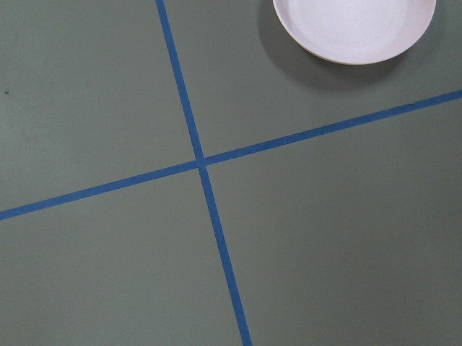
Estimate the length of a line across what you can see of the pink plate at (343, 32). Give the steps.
Real size ≈ 15.9 cm
Edges: (288, 32), (424, 32)
Size in pixels = 424 - 288 = 136 px
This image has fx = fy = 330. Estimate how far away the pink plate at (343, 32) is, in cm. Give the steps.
Distance from the camera = focal length · real size / size in pixels = 330 · 15.9 / 136 = 38.6 cm
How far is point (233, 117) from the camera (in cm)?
40.9
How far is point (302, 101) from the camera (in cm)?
41.0
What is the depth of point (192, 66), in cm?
41.9
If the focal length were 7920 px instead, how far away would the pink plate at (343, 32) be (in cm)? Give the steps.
Distance from the camera = focal length · real size / size in pixels = 7920 · 15.9 / 136 = 925.9 cm
